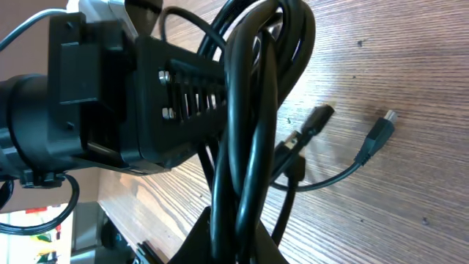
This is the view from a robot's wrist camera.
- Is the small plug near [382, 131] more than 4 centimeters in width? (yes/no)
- No
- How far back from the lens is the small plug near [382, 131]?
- 19.9 centimeters
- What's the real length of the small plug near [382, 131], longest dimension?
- 5.3 centimeters
